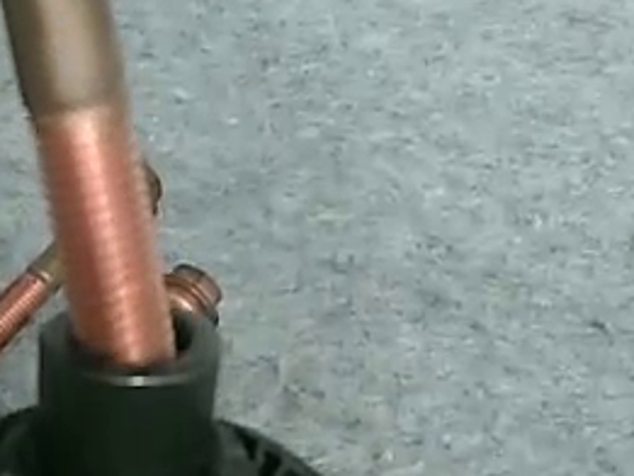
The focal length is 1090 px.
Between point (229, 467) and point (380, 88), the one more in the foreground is point (229, 467).
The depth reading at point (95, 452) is 0.11 m.
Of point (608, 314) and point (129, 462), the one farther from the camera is point (608, 314).
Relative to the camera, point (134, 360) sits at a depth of 0.11 m.
